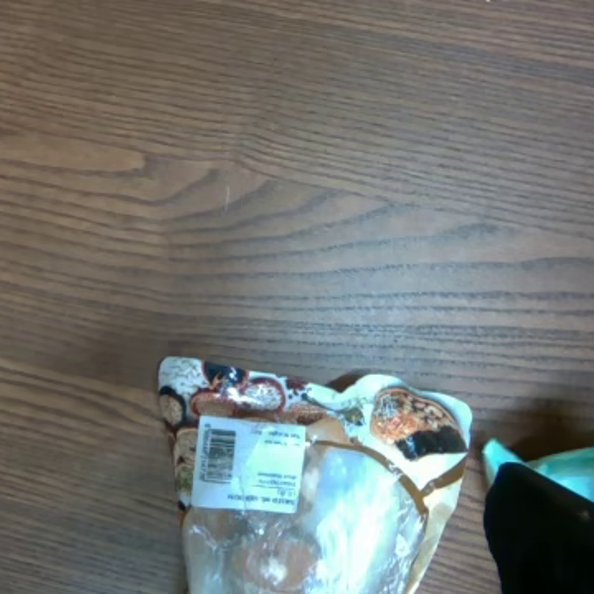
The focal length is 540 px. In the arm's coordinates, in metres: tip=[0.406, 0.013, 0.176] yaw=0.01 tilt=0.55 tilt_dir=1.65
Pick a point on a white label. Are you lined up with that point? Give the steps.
White label: pixel (248, 452)
Where the gripper would land: (234, 401)
Error right in the picture ≈ 0.007 m
Error up in the picture ≈ -0.022 m
Picture right, in the arm's axes = (cos(yaw), sin(yaw)) = (cos(0.01), sin(0.01)) = (1.000, 0.010)
Picture up, in the arm's axes = (-sin(yaw), cos(yaw)) = (-0.010, 1.000)
Move = error right × picture right + error up × picture up = 0.007 × (1.000, 0.010) + (-0.022) × (-0.010, 1.000) = (0.007, -0.022) m
Target = tip + move = (0.406, 0.013) + (0.007, -0.022) = (0.413, -0.009) m
Length of the move = √(0.007² + (-0.022)²) = 0.023 m
Lined up (within 0.02 m)? 0.023 ≥ 0.02, so no
